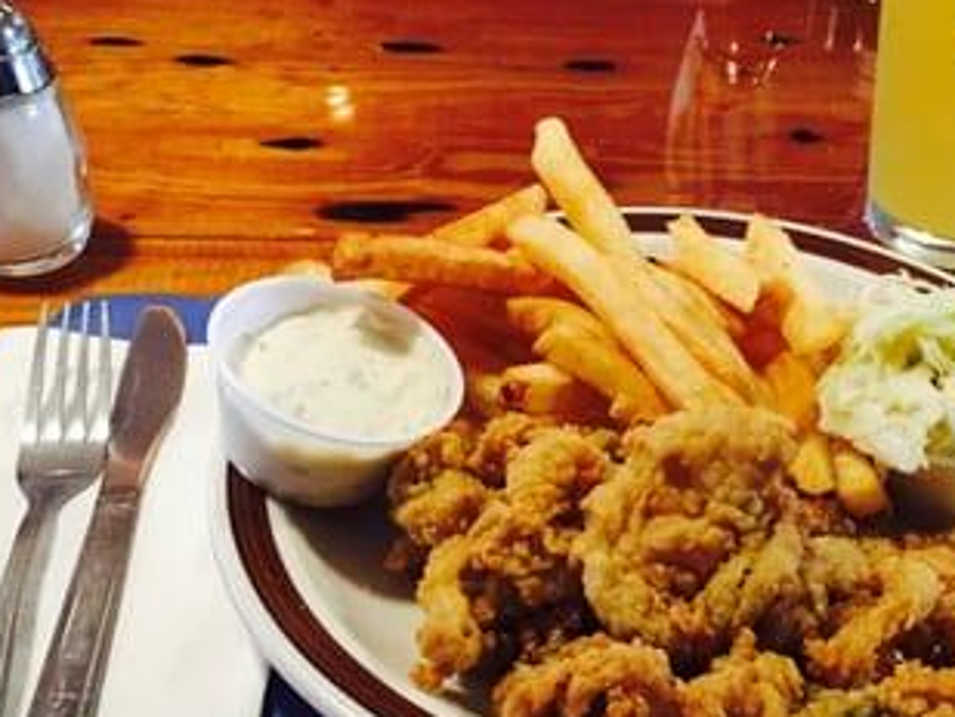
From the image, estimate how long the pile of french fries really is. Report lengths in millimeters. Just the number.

166

